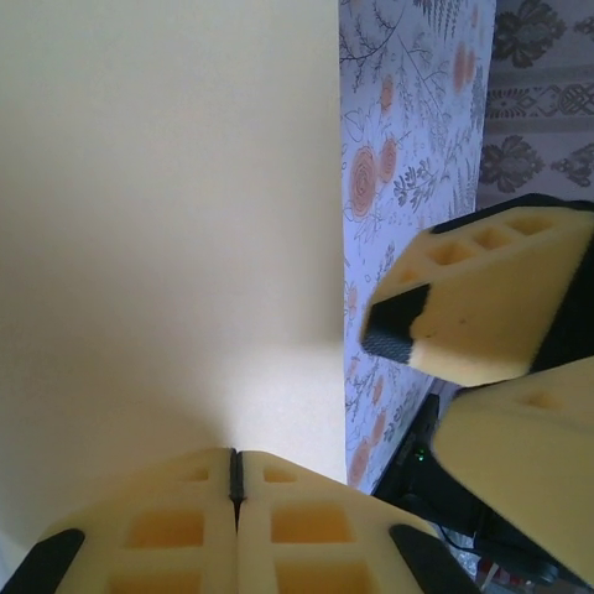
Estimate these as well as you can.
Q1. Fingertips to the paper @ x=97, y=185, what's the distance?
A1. 0.066 metres

